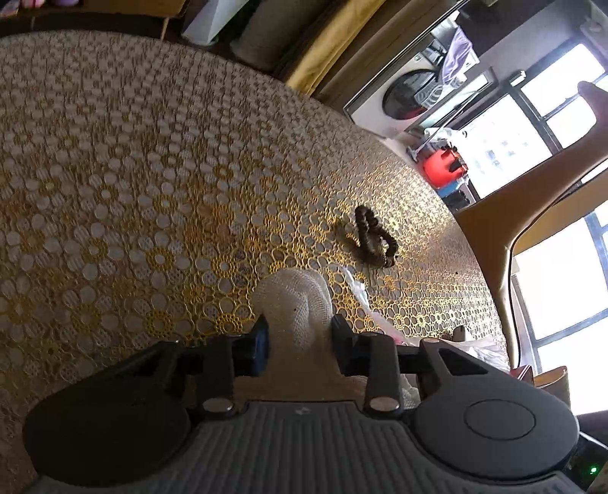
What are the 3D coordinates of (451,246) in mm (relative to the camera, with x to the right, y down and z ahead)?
(287, -14, 491)

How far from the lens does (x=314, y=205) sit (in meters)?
0.30

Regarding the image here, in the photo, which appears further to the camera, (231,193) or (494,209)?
(494,209)

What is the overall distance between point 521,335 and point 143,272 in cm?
279.8

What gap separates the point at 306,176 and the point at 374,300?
0.16m

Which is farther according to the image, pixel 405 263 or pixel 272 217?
pixel 405 263

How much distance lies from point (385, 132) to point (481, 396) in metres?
2.10

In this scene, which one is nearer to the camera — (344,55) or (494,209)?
(494,209)

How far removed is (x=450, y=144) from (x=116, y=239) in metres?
2.56

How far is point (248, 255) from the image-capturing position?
0.738 feet

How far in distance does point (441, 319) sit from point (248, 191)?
1.006 ft

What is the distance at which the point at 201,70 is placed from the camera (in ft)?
0.96

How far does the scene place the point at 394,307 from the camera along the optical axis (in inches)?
12.01

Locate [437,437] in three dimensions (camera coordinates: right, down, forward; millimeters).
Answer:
(29, 39, 46)

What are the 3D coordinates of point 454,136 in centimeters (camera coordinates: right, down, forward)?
(139.3, -105.5, 215.7)

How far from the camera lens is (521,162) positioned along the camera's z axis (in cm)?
183.8

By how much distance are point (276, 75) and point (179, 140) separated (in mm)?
1349

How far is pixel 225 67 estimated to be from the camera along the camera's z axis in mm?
325

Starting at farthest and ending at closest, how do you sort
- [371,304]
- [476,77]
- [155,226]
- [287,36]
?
[476,77], [287,36], [371,304], [155,226]

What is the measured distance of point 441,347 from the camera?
0.281ft

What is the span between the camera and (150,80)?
0.778 feet

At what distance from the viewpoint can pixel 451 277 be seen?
1.421 feet

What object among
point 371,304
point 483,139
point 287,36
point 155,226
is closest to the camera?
point 155,226
